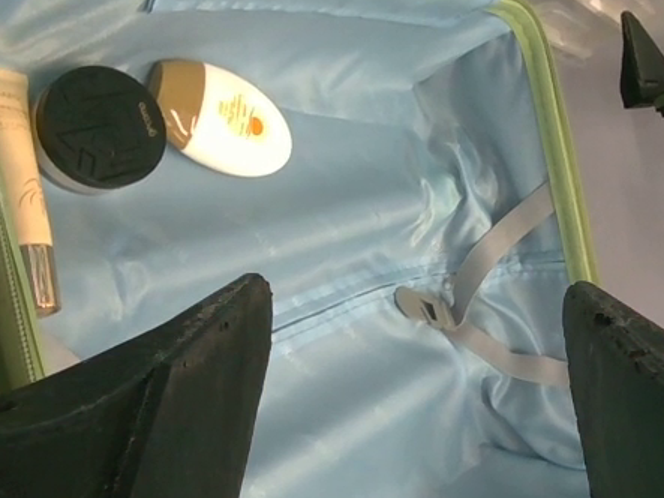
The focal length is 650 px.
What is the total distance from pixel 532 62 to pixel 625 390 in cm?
46.5

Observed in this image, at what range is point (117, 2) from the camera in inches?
12.52

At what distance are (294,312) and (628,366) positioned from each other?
355 mm

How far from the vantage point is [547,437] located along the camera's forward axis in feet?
1.783

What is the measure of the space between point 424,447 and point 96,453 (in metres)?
0.459

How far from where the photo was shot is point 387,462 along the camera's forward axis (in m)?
0.476

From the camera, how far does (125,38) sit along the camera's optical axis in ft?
1.149

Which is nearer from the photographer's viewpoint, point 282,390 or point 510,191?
point 282,390

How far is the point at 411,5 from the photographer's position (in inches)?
16.34

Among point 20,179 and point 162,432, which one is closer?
point 162,432

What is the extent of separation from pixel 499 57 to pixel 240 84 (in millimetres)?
235

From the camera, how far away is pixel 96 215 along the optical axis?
348 millimetres

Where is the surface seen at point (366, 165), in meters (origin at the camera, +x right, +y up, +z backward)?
(0.028, 0.064, -0.499)

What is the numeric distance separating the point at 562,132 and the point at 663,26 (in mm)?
223

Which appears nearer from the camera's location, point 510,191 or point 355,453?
point 355,453

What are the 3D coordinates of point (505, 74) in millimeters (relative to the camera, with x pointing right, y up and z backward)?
(146, 147, -524)

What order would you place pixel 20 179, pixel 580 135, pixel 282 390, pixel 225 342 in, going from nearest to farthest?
pixel 225 342 → pixel 20 179 → pixel 282 390 → pixel 580 135

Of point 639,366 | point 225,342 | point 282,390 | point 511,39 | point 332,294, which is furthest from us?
point 511,39

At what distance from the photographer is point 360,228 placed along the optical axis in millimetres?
477

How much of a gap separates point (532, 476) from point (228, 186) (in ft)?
1.137

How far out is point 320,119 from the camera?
481 mm

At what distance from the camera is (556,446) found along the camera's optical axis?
540mm

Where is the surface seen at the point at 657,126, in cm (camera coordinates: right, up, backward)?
(35.7, 13.4, -66.4)
